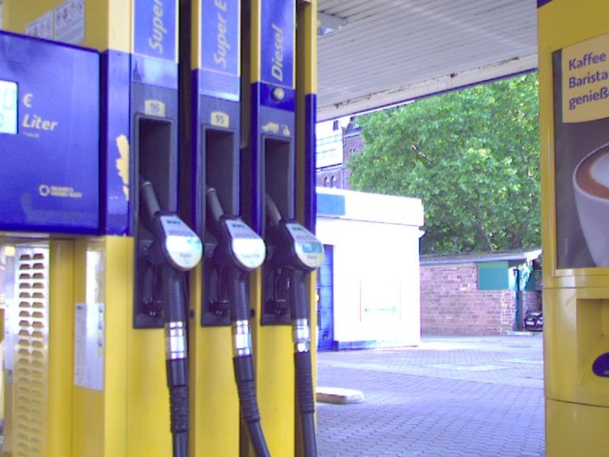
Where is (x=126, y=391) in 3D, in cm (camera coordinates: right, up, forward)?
(-270, -238, 1219)

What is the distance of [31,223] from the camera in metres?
1.51

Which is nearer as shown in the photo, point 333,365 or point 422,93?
point 422,93

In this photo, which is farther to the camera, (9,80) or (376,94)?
(376,94)

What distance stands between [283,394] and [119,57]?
381 inches

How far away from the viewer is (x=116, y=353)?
20311 millimetres

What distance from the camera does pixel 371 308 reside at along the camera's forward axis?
2432 cm

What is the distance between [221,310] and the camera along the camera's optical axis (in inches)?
814

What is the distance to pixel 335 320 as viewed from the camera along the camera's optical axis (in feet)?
77.3

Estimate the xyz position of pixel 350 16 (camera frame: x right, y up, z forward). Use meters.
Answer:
(0.10, 0.45, 1.85)

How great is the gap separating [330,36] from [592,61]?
2130mm

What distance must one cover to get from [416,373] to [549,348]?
12901 millimetres

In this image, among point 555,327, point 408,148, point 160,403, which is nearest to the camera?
point 555,327

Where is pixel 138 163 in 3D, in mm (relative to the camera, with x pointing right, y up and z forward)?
(-357, 134, 1737)

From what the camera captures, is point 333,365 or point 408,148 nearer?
point 333,365

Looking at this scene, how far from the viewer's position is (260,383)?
1054 cm

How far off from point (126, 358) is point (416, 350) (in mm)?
8429

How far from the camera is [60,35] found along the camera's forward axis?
4.50ft

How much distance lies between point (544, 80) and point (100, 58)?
2.99 metres

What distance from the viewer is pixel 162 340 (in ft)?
66.1

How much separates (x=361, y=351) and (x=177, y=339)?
574cm

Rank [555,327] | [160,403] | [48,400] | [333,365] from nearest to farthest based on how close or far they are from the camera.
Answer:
[555,327] → [48,400] → [160,403] → [333,365]

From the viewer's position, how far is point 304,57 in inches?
79.1
